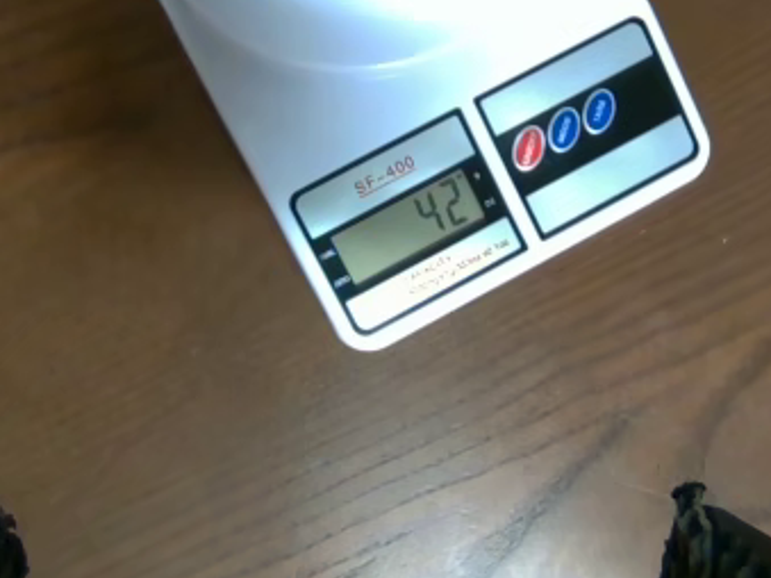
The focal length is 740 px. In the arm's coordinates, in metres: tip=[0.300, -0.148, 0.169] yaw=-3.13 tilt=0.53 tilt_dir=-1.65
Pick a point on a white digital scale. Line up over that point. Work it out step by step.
White digital scale: at (449, 92)
Where the gripper would land: (318, 411)
Gap right in the picture ≈ 0.044 m
Gap up in the picture ≈ 0.111 m
Picture right, in the arm's axes = (cos(yaw), sin(yaw)) = (cos(-3.13), sin(-3.13)) = (-1.000, -0.012)
Picture up, in the arm's axes = (-sin(yaw), cos(yaw)) = (0.012, -1.000)
Move = gap right × picture right + gap up × picture up = 0.044 × (-1.000, -0.012) + 0.111 × (0.012, -1.000) = (-0.043, -0.112) m
Goal = tip + move = (0.300, -0.148) + (-0.043, -0.112) = (0.257, -0.260) m
Distance to move = √((-0.043)² + (-0.112)²) = 0.120 m
Lined up before the move (within 0.02 m)? 0.120 ≥ 0.02, so no
